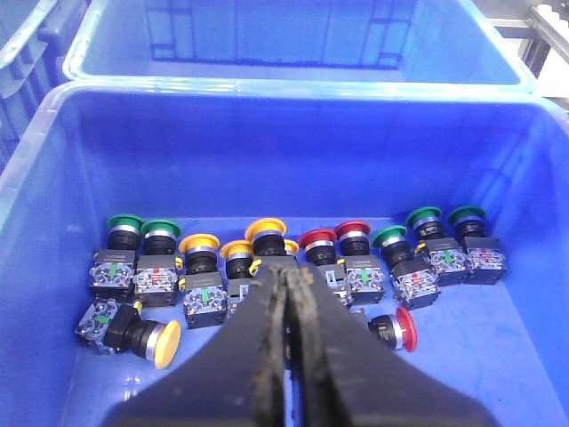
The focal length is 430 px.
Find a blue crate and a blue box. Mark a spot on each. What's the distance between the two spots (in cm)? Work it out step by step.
Blue crate: pixel (38, 30), depth ≈ 42.3 cm
Blue box: pixel (366, 44), depth ≈ 68.4 cm
Offset in the image plane ≈ 37.2 cm
Depth offset = 68.4 − 42.3 = 26.1 cm
Distance = √(offset in the image plane² + depth offset²) = √(37.2² + 26.1²) = 45.4 cm
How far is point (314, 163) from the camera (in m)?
0.417
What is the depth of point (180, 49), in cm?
66.9
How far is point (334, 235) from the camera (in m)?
0.425
